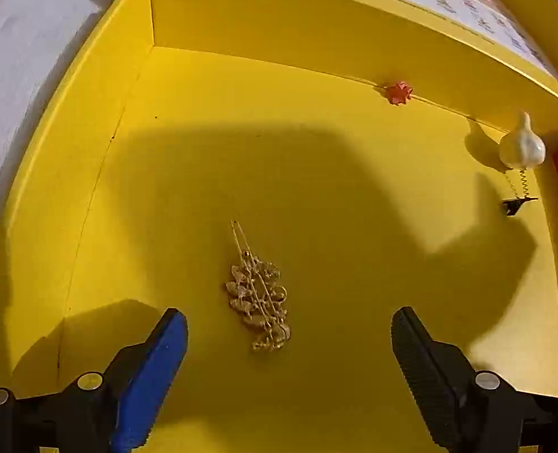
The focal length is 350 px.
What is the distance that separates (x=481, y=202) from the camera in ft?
0.59

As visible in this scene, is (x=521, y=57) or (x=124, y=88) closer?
(x=124, y=88)

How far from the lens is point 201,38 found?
0.17 m

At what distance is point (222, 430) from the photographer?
0.12 m

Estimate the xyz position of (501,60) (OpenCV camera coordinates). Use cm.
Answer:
(13.6, -10.2, 16.3)

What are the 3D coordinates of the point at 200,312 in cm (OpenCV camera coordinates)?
(-3.1, 3.4, 13.3)

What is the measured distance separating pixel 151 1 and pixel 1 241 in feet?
0.47

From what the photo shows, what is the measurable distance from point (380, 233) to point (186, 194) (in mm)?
91

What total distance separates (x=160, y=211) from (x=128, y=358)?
75mm

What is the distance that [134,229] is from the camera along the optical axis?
139 millimetres

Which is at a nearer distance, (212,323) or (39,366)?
(39,366)

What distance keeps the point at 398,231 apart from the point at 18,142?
0.19m

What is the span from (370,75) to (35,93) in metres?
0.19

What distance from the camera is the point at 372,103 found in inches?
7.50

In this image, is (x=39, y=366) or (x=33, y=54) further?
(x=33, y=54)

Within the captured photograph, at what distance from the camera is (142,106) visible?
0.527 ft

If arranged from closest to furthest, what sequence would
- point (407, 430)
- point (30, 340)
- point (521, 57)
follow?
point (30, 340) < point (407, 430) < point (521, 57)

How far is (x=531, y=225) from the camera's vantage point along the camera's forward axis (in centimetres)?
18.6

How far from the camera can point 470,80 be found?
0.594 feet

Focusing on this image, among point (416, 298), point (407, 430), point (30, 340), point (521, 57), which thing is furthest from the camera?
point (521, 57)

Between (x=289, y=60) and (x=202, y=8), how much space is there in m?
0.06

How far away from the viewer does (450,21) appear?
16.7 cm

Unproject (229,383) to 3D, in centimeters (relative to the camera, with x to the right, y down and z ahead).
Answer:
(-1.9, 6.1, 12.5)
